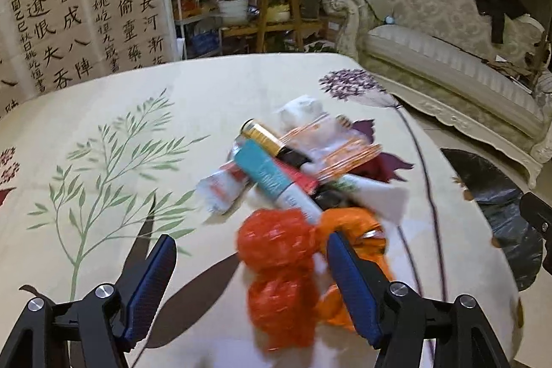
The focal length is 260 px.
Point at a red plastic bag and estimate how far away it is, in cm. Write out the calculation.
Position in the image: (274, 238)
Opposite edges: (237, 241), (317, 241)
Apparent span = 317 - 237 = 80 px
Actual span ≈ 4.3 cm
Depth = focal length × actual span / apparent span = 260 × 4.3 / 80 = 14.0 cm
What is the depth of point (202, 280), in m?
0.16
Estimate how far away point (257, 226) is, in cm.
13.6
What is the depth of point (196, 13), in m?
1.19
